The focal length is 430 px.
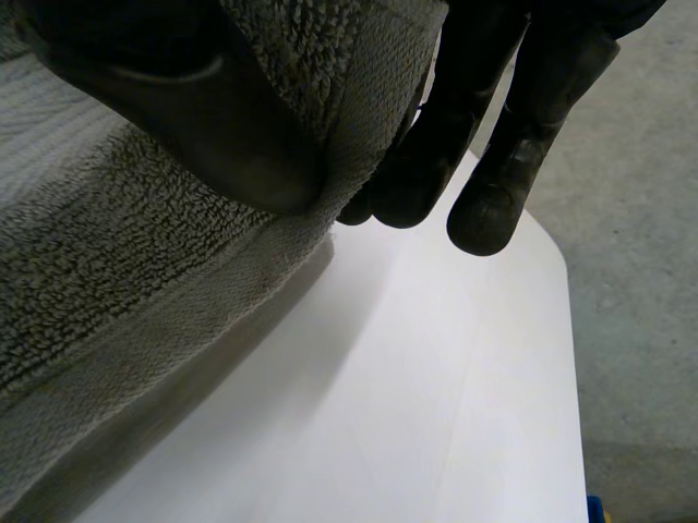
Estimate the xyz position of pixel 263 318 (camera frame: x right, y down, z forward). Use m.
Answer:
(-0.039, 0.029, 0.205)

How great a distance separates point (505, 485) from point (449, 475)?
53 mm

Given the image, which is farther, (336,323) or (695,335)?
(695,335)

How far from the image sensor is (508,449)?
0.275 metres

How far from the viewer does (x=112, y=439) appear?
0.467 ft

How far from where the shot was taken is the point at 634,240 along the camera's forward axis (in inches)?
22.41

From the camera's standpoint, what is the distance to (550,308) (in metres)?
0.447

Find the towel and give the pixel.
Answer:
(120,274)

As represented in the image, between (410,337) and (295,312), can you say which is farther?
(410,337)

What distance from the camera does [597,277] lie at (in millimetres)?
612

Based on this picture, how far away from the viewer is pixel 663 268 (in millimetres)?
571

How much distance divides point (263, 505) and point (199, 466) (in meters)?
0.029

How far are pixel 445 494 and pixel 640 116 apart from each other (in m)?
0.504

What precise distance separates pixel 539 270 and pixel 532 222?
11.5 cm

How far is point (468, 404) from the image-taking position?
270 millimetres

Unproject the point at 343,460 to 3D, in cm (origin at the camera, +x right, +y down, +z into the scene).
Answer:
(-0.1, 9.0, 19.1)

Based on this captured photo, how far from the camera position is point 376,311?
261 millimetres

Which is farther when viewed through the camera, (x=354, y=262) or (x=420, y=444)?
(x=354, y=262)
